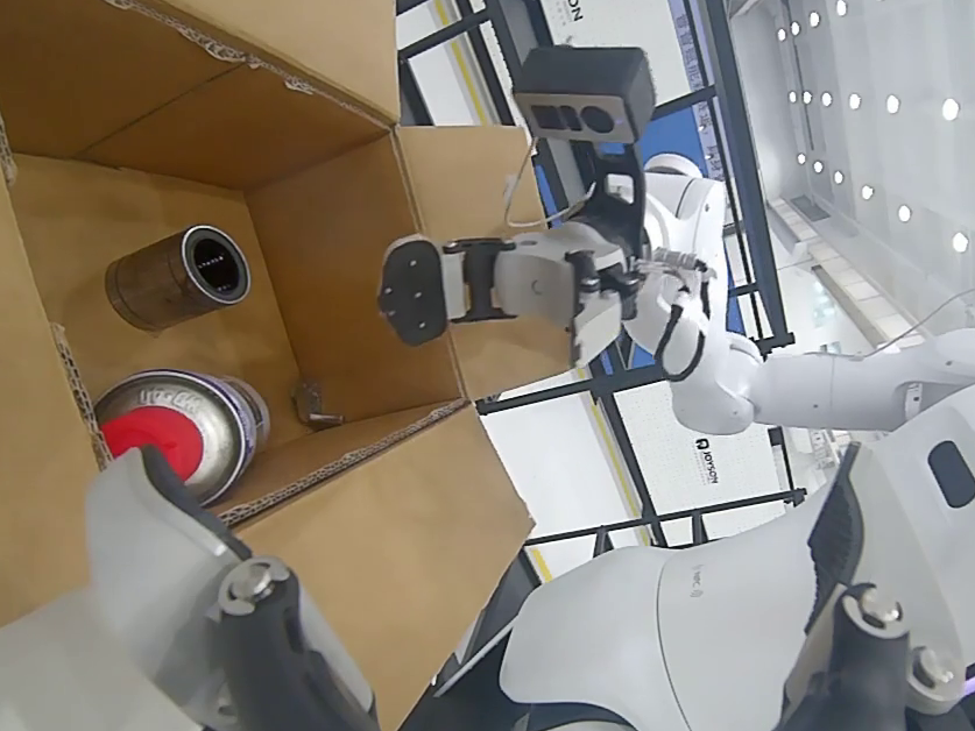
Prompt: Which side of the metal cylinder at (193, 272) do I nudge, right or left, so it ends up farther from the middle of the image?
Response: Right.

Prompt: To tow the metal cylinder at (193, 272) toward the nearer side edge of the picture, do you pull it right?
Response: No.

Prompt: Pushed sideways the long way to the frame's border, which border does the box at (136, 33) hit, right or left?
Response: Right.

Prompt: Is less or more of the box at (136, 33) found on the photo's right half than on its left half?
Response: Less.

